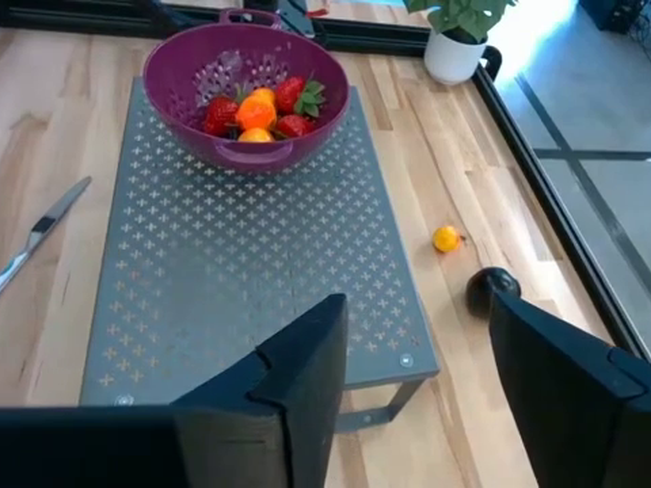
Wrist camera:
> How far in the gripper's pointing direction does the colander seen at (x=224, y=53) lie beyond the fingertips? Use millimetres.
314 millimetres
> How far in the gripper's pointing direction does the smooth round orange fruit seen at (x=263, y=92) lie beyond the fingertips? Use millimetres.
292 millimetres
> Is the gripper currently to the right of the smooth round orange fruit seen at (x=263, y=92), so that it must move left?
Yes
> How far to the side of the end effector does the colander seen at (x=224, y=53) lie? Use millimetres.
Left by 150 millimetres
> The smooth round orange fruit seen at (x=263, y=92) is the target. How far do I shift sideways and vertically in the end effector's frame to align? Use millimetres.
Left by 114 millimetres; up by 42 millimetres
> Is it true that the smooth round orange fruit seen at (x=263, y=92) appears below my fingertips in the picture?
No
